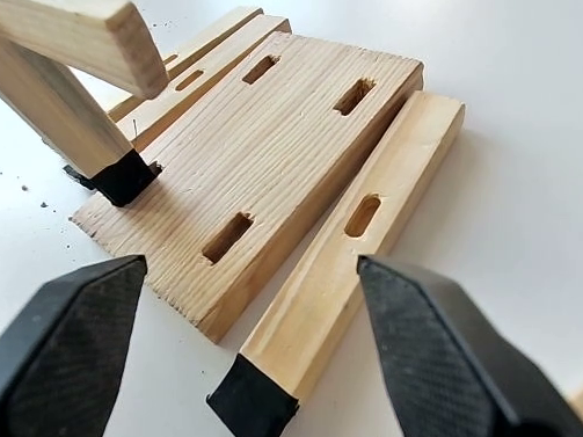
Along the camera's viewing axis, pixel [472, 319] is 2.5 inches out.
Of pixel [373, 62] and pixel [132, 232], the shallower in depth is pixel [132, 232].
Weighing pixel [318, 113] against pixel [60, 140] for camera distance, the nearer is pixel [60, 140].
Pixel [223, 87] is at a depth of 10.1 inches.
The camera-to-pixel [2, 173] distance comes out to 11.7 inches.
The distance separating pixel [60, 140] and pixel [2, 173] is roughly 7.3 inches.
